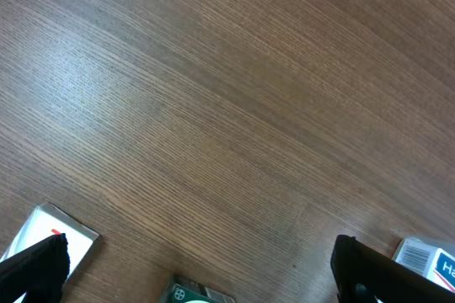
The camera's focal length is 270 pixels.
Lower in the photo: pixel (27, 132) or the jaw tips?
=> the jaw tips
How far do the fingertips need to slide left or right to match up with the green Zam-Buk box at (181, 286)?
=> left 1.6cm
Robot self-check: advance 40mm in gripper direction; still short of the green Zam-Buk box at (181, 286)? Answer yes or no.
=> yes
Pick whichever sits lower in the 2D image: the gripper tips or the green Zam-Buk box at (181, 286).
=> the green Zam-Buk box at (181, 286)
